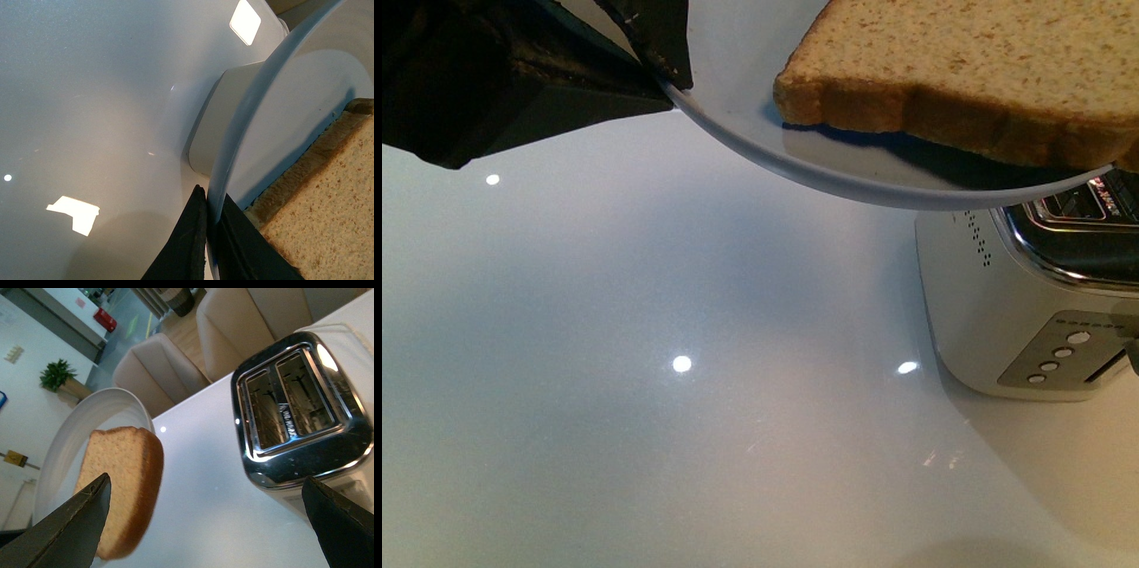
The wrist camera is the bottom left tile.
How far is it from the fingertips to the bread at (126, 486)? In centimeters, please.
Approx. 9.7 centimeters
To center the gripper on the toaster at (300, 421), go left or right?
Right
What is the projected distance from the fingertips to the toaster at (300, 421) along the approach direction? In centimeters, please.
Approx. 19.0 centimeters
